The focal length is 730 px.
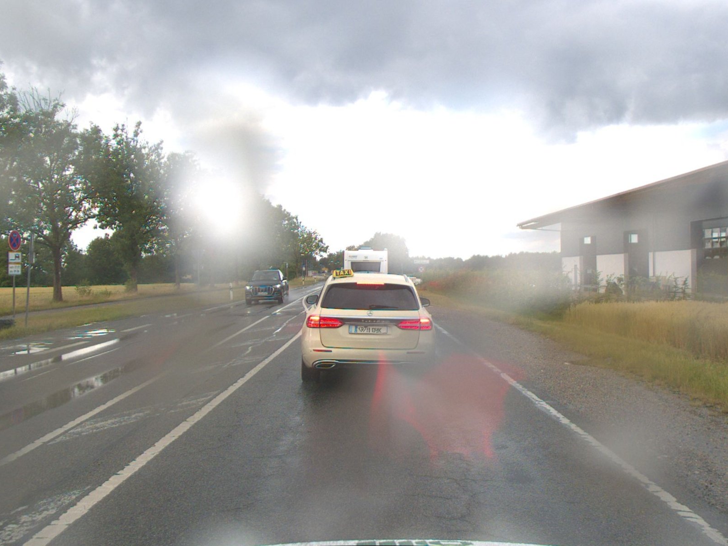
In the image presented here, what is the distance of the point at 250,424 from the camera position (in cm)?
738

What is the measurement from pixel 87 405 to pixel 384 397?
11.5 ft

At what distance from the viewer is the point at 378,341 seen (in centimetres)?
916

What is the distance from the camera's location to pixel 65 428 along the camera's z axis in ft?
23.8

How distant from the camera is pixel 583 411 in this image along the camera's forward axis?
8581 mm

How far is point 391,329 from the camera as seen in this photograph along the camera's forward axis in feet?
30.3

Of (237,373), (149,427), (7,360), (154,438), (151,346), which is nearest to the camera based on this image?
(154,438)

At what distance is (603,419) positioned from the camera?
8.12m

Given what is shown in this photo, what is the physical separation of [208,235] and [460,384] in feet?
196

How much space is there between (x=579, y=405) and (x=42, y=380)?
7667mm

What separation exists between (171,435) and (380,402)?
281 centimetres

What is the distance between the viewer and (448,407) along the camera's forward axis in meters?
8.50

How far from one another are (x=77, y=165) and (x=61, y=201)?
2.83 m

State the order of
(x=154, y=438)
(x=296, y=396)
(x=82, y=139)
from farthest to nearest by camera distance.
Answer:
1. (x=82, y=139)
2. (x=296, y=396)
3. (x=154, y=438)

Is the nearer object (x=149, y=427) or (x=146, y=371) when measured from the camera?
(x=149, y=427)

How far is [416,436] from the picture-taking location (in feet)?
29.5

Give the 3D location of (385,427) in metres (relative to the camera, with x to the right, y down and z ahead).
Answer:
(0.26, 1.81, 9.02)

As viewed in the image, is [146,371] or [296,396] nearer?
[296,396]

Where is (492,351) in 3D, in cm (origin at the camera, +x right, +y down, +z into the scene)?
(268, 155, 1535)

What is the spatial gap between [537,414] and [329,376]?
2582 millimetres

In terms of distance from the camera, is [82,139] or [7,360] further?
[82,139]

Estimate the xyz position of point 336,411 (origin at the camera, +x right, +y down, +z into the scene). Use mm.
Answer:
(-324, 1518, 8494)

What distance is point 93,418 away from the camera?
7.84m
